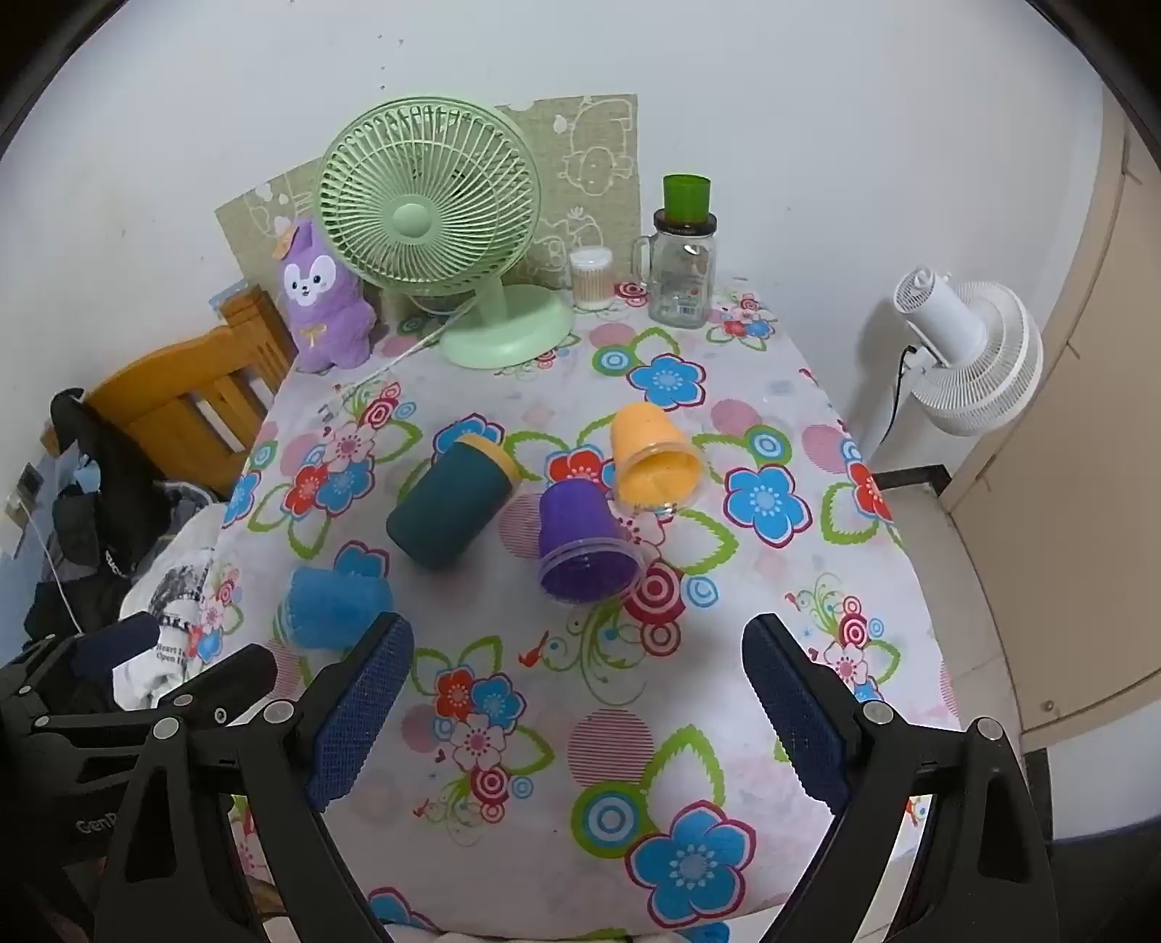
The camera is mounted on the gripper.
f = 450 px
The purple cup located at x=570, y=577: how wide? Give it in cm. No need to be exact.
About 6 cm.
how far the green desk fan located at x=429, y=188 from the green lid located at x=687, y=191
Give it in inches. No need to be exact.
About 10 in.
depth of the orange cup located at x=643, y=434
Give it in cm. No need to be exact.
About 34 cm.
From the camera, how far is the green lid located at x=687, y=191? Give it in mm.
About 383 mm.
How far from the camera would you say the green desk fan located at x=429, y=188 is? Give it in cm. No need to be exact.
About 29 cm.
